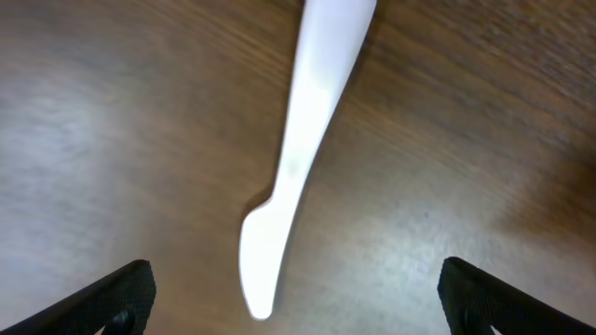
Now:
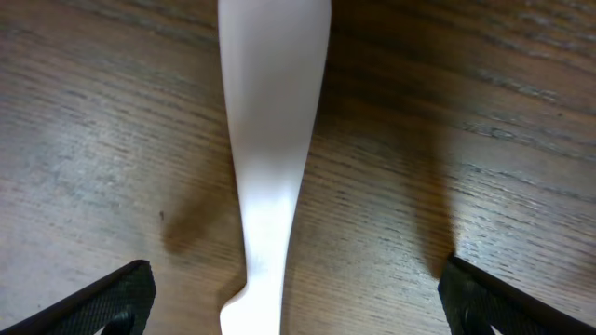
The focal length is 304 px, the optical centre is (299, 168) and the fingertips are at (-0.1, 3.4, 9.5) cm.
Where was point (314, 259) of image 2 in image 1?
[326, 181]
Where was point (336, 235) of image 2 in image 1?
[348, 165]
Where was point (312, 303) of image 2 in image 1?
[316, 220]
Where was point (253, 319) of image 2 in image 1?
[268, 229]
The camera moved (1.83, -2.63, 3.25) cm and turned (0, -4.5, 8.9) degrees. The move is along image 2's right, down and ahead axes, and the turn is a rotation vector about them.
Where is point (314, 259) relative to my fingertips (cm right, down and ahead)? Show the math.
In image 1: (326, 181)
Lens distortion: small
Corrected for the turn = (326, 181) rotated by (0, 4.5, -8.9) degrees = (352, 175)
Shift in y = 175 - 259 = -84 px
Pixels from centre = 175 - 168 = 7 px
Depth = (focal length · move down - pixels from centre · move ahead) / shift = (304 · (-2.63) - 7 · 3.25) / (-84) = (-799.52 - 22.75) / (-84) = -822.27 / (-84) = 9.8 cm
Right of the camera = (x - centre x) · depth / focal length = (314 - 299) · 9.8 / 304 = 0.5 cm
Down from the camera = (y - centre y) · depth / focal length = (259 - 168) · 9.8 / 304 = 2.9 cm
Offset = (right, down, depth) - fingertips = (0.5, 2.9, 9.8) - (-0.1, 3.4, 9.5) = (0.6, -0.5, 0.3) cm
Would the fingertips close on that exact spot? yes
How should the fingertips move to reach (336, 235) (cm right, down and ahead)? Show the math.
In image 1: (348, 165)
Lens distortion: small
Corrected for the turn = (348, 165) rotated by (0, 4.5, -8.9) degrees = (372, 155)
Shift in y = 155 - 235 = -80 px
Pixels from centre = 155 - 168 = -13 px
Depth = (focal length · move down - pixels from centre · move ahead) / shift = (304 · (-2.63) - (-13) · 3.25) / (-80) = (-799.52 - (-42.25)) / (-80) = -757.27 / (-80) = 9.5 cm
Right of the camera = (x - centre x) · depth / focal length = (336 - 299) · 9.5 / 304 = 1.2 cm
Down from the camera = (y - centre y) · depth / focal length = (235 - 168) · 9.5 / 304 = 2.1 cm
Offset = (right, down, depth) - fingertips = (1.2, 2.1, 9.5) - (-0.1, 3.4, 9.5) = (1.3, -1.3, 0.0) cm
Would the fingertips close on that exact spot? maybe
